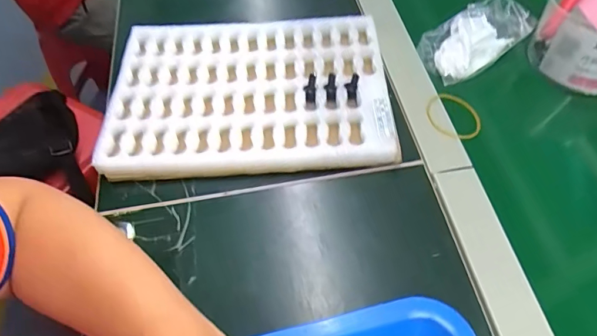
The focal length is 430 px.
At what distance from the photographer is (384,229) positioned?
1.194 ft

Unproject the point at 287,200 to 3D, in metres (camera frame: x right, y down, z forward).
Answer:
(-0.010, 0.029, 0.383)

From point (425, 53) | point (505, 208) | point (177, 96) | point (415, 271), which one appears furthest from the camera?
point (505, 208)

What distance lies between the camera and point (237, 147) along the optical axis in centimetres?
39.0

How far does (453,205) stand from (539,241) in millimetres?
517

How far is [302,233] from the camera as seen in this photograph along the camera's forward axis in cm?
36.5

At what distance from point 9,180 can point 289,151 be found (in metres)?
0.221

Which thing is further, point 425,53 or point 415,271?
point 425,53

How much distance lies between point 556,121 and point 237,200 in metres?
0.408

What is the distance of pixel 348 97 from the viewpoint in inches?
16.73

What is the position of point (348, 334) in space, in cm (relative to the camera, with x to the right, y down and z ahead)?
(3.3, 11.2, 29.0)

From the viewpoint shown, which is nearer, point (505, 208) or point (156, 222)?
point (156, 222)

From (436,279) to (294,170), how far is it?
0.498 ft

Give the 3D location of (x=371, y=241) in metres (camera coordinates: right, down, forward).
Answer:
(0.060, 0.061, 0.359)

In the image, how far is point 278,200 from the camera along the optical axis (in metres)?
0.384

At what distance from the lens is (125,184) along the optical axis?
40.0cm

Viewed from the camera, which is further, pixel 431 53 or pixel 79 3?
pixel 79 3

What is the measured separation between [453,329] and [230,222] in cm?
19.4

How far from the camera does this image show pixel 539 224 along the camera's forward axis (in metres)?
0.784

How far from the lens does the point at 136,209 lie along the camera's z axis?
15.10 inches

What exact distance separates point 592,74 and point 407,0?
463 mm

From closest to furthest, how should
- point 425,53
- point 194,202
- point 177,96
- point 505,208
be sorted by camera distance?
point 194,202 → point 177,96 → point 425,53 → point 505,208

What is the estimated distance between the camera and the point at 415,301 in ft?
0.980
